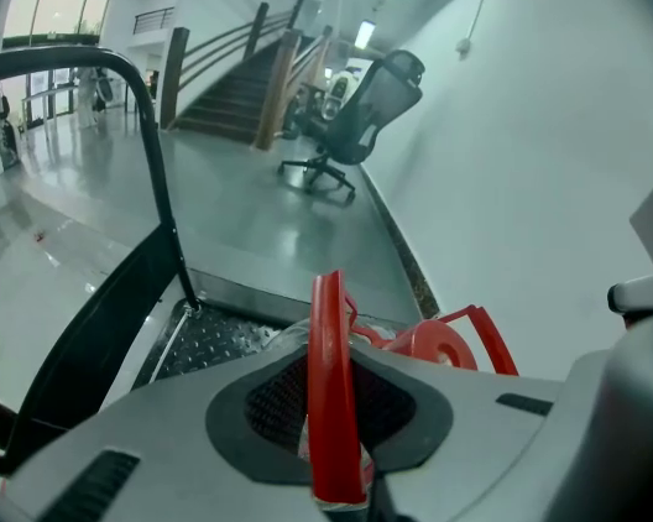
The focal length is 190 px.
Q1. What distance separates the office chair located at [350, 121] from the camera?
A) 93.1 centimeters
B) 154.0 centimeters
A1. A

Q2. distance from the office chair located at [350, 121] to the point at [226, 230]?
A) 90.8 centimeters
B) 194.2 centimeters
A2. A

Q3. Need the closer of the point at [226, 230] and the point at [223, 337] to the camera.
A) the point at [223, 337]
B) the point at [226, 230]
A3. A

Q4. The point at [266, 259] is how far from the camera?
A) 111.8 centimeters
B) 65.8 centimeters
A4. B

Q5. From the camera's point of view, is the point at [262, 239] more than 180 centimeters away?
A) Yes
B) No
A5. B

